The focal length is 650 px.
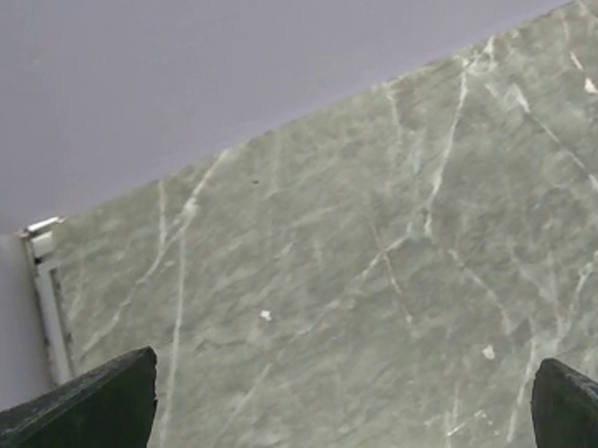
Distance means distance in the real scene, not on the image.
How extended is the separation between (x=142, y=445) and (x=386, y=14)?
1.562 ft

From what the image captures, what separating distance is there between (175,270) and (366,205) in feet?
0.583

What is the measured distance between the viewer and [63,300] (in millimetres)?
599

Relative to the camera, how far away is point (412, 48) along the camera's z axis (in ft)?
1.939

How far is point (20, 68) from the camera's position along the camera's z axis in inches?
19.61

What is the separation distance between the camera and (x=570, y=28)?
1.900 ft

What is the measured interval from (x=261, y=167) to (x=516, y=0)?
27.2 centimetres

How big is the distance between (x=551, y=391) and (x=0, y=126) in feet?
1.671

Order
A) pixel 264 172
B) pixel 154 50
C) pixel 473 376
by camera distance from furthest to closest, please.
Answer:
pixel 264 172 → pixel 154 50 → pixel 473 376

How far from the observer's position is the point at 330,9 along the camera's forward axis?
531 mm

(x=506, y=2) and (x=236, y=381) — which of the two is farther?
(x=506, y=2)

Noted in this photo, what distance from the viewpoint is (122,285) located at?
58.8 cm

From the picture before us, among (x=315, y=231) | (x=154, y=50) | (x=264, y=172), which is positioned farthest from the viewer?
(x=264, y=172)

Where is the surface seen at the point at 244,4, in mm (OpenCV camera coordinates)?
(-39, -162, 506)

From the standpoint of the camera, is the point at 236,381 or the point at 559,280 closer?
the point at 559,280

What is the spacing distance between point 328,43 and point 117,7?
171mm

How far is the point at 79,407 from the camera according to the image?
11.3 cm

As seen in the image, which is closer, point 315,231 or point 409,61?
point 315,231

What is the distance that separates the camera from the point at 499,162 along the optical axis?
54.3 centimetres

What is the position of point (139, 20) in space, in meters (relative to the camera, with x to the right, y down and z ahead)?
(-0.112, -0.144, 0.493)

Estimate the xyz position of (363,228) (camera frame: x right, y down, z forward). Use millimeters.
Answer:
(56, 4, 550)

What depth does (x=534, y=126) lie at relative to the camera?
0.549m

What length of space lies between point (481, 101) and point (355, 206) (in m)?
0.148
